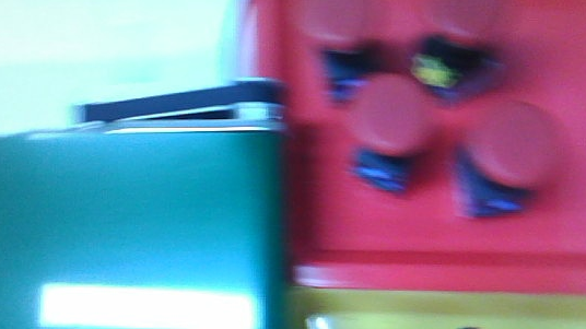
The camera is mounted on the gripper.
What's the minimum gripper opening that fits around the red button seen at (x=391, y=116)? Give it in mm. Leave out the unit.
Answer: 37
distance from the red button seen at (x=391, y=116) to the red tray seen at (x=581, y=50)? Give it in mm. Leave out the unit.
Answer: 153
